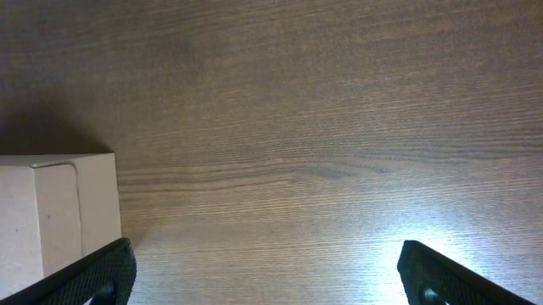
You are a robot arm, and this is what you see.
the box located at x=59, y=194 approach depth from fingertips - 0.129 metres
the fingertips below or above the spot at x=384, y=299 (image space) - above
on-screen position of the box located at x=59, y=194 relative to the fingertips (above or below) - above
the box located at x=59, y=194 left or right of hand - left
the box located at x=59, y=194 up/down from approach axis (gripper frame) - down by 0.063 metres
